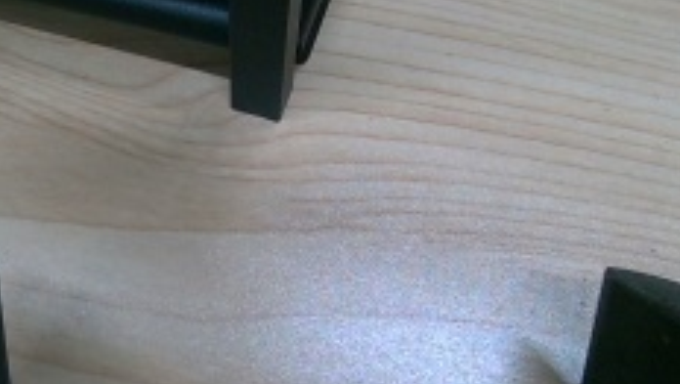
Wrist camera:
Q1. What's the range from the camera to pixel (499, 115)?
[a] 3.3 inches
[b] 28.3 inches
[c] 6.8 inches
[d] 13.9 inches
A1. [c] 6.8 inches

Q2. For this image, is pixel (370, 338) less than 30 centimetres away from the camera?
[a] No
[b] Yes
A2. [b] Yes

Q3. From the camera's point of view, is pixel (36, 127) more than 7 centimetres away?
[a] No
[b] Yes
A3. [b] Yes

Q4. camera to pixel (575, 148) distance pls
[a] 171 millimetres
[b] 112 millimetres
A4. [a] 171 millimetres

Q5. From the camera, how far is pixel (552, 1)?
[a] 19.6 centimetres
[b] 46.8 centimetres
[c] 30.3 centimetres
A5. [a] 19.6 centimetres

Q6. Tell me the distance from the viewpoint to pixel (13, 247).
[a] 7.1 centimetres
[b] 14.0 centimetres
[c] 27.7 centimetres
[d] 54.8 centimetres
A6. [b] 14.0 centimetres

